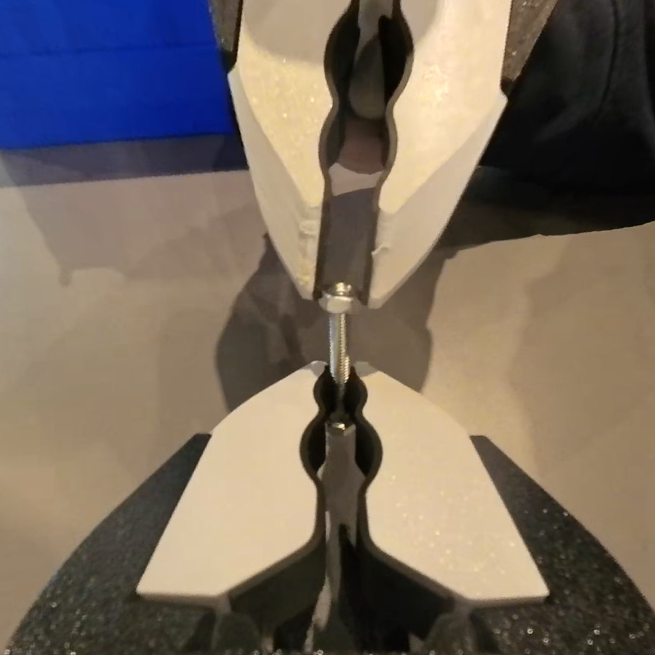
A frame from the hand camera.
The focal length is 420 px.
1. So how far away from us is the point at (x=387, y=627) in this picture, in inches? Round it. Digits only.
5
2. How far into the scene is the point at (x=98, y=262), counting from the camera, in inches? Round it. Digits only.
9
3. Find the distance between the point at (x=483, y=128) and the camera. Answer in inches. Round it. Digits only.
4
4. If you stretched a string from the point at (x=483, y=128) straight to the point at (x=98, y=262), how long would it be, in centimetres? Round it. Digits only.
20
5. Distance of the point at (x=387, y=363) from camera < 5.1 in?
no
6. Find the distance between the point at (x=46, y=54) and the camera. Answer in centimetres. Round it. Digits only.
26
